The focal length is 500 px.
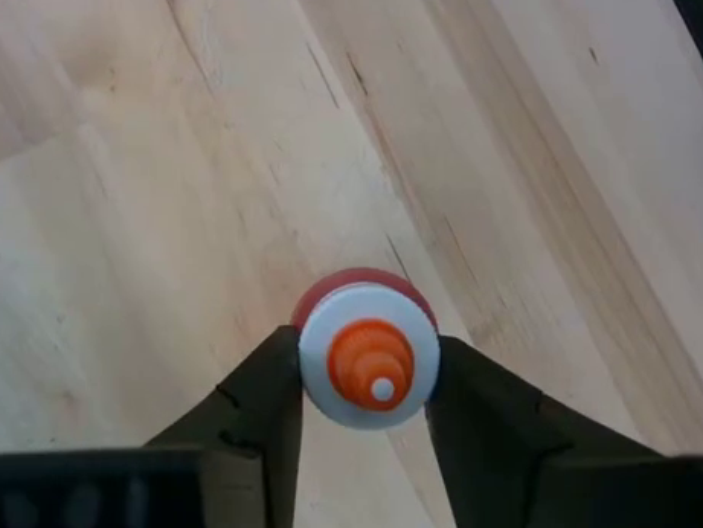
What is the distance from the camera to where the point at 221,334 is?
7.15 inches

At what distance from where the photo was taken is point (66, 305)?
174 mm

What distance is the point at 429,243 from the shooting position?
193 mm

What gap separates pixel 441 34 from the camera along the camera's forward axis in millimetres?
196

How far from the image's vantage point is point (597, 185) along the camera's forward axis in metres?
0.203

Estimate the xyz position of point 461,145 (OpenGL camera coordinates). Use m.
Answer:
(0.043, 0.046, -0.196)

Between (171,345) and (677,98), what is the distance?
0.224 metres

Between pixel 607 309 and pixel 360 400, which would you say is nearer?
pixel 360 400

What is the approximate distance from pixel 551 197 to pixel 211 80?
14.0 centimetres

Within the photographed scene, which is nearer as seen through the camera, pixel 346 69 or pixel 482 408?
pixel 482 408

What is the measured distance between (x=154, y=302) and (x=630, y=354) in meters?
0.187

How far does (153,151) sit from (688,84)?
0.216 m

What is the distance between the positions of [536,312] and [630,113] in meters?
0.090

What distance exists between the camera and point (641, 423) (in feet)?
0.665

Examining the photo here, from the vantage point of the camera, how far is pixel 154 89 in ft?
0.593

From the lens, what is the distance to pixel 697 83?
0.686ft

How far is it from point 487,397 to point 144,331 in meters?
0.141

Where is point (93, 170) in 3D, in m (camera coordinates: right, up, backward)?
(-0.095, 0.035, -0.177)

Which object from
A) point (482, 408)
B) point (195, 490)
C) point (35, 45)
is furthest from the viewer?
point (35, 45)

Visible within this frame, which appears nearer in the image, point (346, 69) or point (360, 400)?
point (360, 400)

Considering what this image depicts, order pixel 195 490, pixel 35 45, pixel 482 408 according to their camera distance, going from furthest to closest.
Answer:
pixel 35 45 → pixel 482 408 → pixel 195 490

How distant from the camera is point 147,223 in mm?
179

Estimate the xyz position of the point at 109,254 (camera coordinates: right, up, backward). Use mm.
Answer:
(-89, 4, -177)
